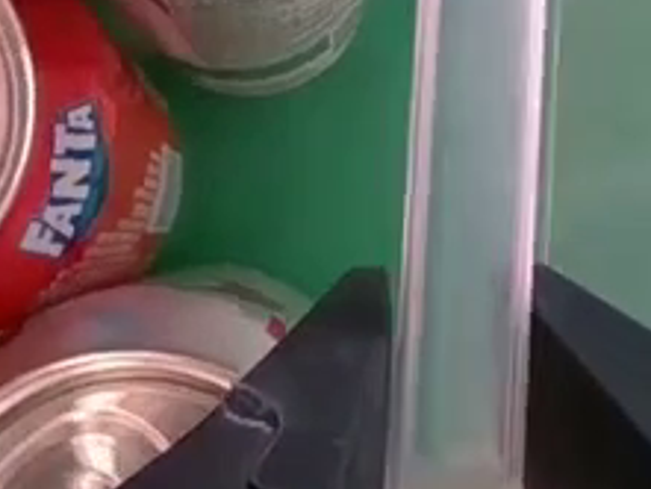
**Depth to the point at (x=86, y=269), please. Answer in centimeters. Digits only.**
12.9

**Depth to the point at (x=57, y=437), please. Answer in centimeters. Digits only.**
11.3

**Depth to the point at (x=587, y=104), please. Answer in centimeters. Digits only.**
23.8

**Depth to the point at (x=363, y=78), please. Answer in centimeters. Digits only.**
23.5

